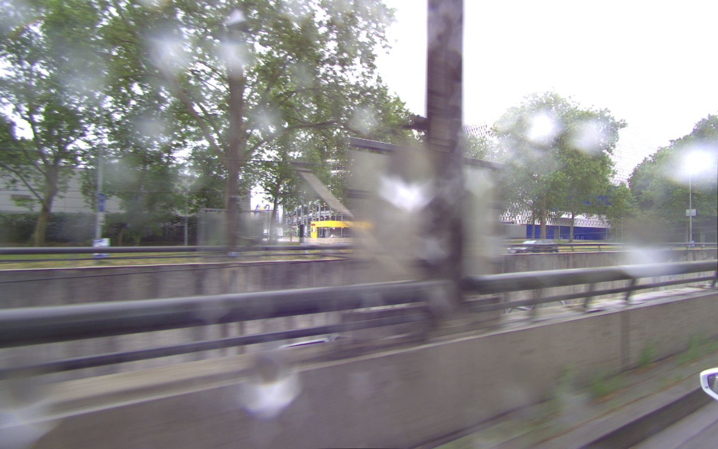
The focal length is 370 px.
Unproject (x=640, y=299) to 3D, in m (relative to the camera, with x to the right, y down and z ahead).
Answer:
(15.46, 3.87, 20.44)

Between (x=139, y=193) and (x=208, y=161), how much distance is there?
22.6ft

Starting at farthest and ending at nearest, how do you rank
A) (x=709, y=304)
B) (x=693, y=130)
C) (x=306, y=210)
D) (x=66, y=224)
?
1. (x=693, y=130)
2. (x=66, y=224)
3. (x=306, y=210)
4. (x=709, y=304)

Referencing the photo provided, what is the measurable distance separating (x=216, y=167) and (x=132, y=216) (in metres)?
10.4

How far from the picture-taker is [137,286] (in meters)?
8.19

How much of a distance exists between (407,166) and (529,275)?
25540 millimetres

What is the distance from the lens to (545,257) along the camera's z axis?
1600 centimetres

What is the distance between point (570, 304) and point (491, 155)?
141 feet

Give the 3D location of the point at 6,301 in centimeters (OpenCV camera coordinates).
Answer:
(-687, 139, 712)

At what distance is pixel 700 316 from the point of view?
477 cm

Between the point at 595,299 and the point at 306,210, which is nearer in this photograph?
the point at 595,299

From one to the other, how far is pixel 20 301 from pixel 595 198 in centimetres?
7411

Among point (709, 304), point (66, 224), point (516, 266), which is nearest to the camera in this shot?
point (709, 304)

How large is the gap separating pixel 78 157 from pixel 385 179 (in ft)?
102

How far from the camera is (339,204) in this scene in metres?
46.9

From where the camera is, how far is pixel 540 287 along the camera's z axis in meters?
15.8

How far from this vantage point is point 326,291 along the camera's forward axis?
10585mm

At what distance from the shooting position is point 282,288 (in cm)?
995

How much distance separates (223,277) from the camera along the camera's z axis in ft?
30.0

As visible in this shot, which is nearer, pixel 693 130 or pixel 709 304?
pixel 709 304

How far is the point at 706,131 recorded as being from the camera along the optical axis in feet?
217

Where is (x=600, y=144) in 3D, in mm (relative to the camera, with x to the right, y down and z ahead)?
(29194, -9733, 45078)

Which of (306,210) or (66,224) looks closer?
(306,210)
